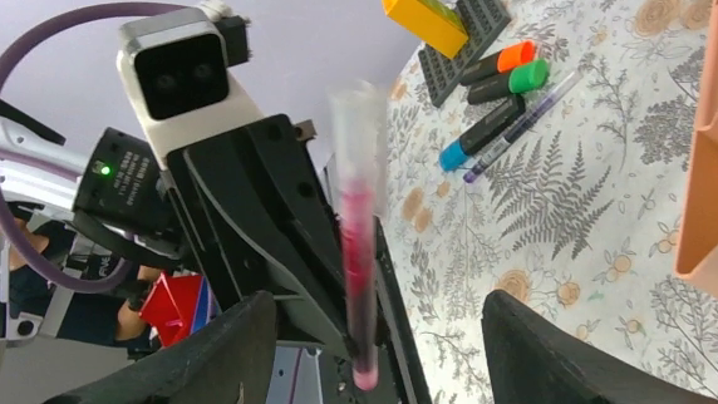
Q1. teleop check: sideways distance from claw to the green highlighter (meters)?
A1. 0.13 meters to the right.

